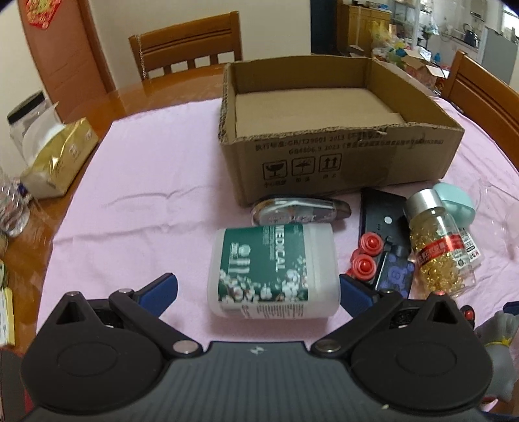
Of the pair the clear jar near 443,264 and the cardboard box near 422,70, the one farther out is the cardboard box.
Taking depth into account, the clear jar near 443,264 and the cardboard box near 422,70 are 3.198m apart.
